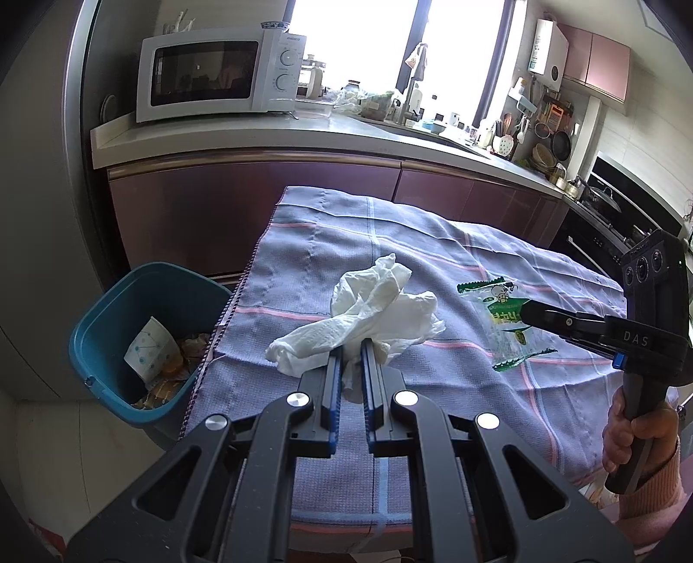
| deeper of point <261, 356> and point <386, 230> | point <386, 230> |
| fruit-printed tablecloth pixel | not in view |
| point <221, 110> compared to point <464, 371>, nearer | point <464, 371> |
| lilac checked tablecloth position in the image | <303, 268> |
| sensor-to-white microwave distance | 44.6 cm |
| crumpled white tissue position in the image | <367, 312> |
